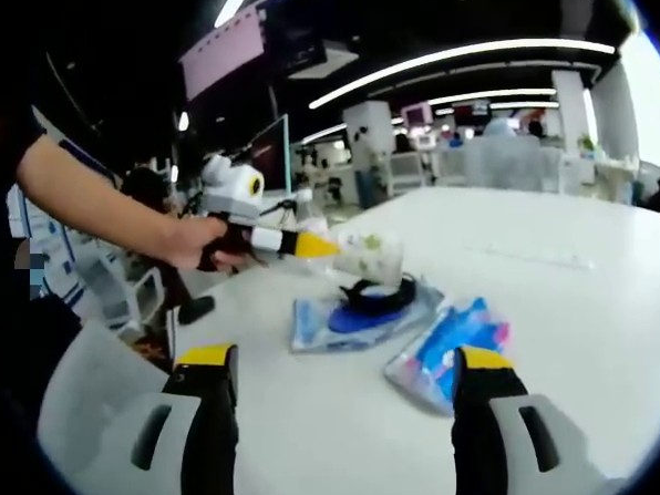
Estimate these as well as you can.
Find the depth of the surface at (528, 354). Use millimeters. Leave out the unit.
172
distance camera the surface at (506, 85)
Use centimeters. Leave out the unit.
326
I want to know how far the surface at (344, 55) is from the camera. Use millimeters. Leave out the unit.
2466
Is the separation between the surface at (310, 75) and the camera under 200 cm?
no
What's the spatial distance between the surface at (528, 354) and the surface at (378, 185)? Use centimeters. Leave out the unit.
370
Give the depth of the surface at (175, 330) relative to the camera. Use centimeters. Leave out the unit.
40
